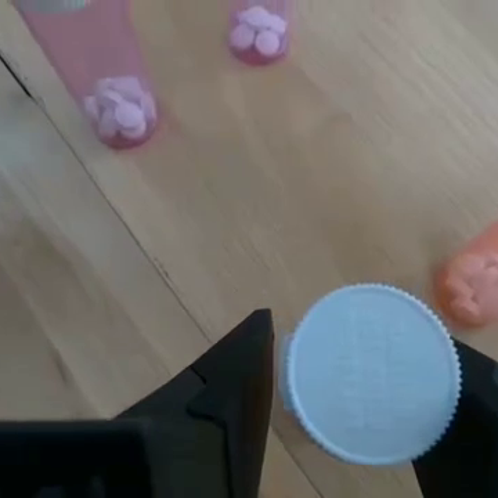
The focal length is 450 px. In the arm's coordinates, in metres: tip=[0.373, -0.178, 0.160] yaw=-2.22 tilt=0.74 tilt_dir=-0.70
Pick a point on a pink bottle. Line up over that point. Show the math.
Pink bottle: pixel (82, 28)
Spot straight below the gripper: (336, 325)
Offset right in the picture: about -0.058 m
Offset up in the picture: about 0.059 m
Picture right, in the arm's axes = (cos(yaw), sin(yaw)) = (cos(-2.22), sin(-2.22)) = (-0.605, -0.797)
Picture up, in the arm's axes = (-sin(yaw), cos(yaw)) = (0.797, -0.605)
Move = offset right * picture right + offset up * picture up = -0.058 * (-0.605, -0.797) + 0.059 * (0.797, -0.605) = (0.082, 0.011) m
Target = tip + move = (0.373, -0.178) + (0.082, 0.011) = (0.455, -0.167) m
Distance to move = sqrt(0.082^2 + 0.011^2) = 0.083 m
Lined up before the move (within 0.02 m)? 0.083 >= 0.02, so no
